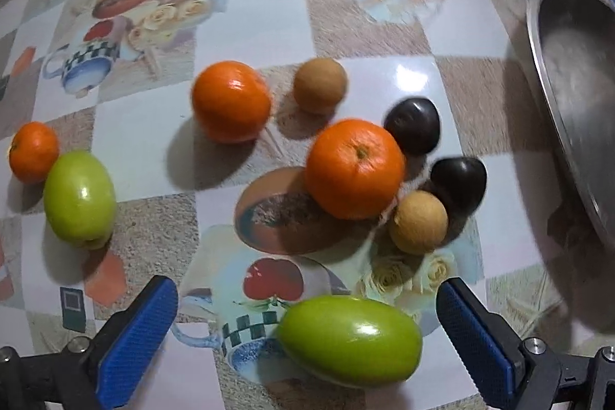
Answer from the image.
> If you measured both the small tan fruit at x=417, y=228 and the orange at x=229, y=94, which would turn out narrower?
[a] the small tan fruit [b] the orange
a
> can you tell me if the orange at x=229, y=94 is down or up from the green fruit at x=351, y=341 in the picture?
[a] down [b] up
b
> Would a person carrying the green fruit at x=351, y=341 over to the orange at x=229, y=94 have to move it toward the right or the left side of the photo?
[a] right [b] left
b
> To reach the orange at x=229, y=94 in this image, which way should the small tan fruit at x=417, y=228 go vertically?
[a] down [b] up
b
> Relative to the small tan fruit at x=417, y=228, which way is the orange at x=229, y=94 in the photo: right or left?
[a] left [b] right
a
